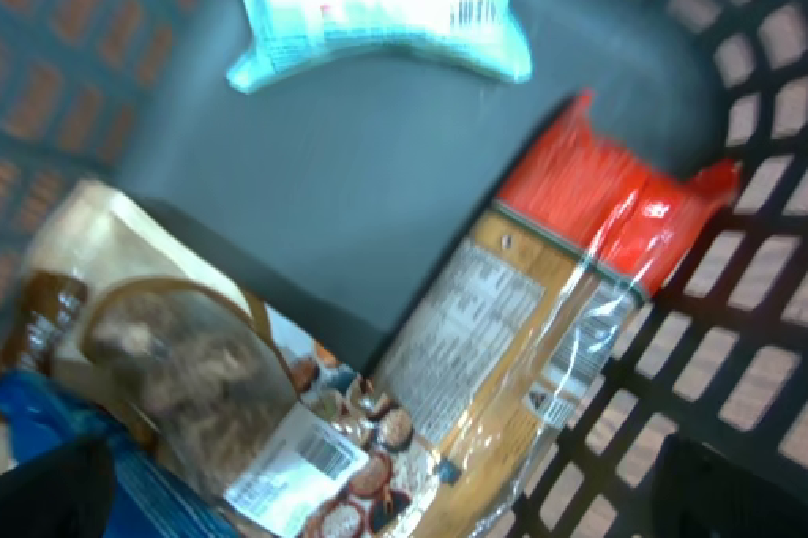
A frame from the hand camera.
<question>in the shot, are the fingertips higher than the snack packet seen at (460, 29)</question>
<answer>no</answer>
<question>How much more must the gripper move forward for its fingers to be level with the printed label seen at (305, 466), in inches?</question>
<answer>3.4</answer>
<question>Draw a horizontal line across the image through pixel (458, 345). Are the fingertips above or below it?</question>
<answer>below</answer>
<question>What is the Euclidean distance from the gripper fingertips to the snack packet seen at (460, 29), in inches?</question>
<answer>6.6</answer>
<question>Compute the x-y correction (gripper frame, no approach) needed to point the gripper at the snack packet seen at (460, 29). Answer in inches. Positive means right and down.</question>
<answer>[1.3, -2.9]</answer>
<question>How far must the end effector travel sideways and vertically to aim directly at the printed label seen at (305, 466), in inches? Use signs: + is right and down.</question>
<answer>[-1.1, 3.6]</answer>
